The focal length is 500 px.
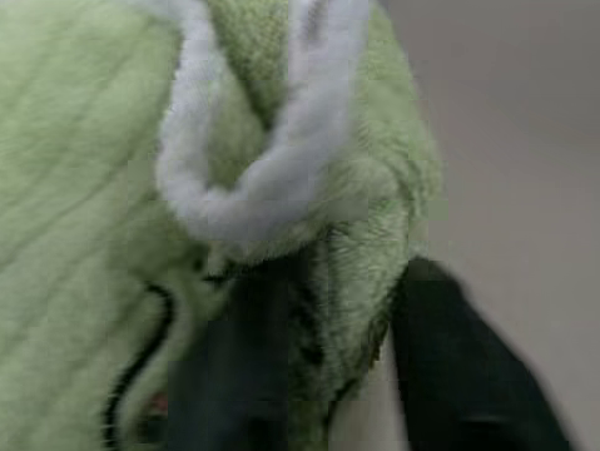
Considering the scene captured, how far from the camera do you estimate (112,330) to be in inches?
3.24

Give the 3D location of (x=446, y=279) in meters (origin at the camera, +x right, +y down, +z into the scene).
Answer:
(0.024, 0.009, 0.082)

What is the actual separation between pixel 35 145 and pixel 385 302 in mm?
70

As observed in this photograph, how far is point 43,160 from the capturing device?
9.0 centimetres

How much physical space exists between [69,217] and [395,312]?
0.06 meters

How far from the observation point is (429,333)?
73mm

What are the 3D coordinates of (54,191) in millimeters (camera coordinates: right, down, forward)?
(-45, -6, 89)

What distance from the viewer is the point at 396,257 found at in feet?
0.27

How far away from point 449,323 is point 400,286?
0.034 ft

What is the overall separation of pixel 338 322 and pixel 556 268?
7.5 centimetres

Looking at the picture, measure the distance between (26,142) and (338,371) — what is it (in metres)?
0.07

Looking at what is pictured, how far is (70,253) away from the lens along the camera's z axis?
0.279 feet

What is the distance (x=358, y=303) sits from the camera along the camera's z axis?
0.08 meters

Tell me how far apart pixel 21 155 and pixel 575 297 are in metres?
0.13

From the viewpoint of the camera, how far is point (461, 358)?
71 mm

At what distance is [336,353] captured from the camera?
80 mm

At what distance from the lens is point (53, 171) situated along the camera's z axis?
90 mm

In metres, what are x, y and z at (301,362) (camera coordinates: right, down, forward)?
(0.000, 0.022, 0.079)
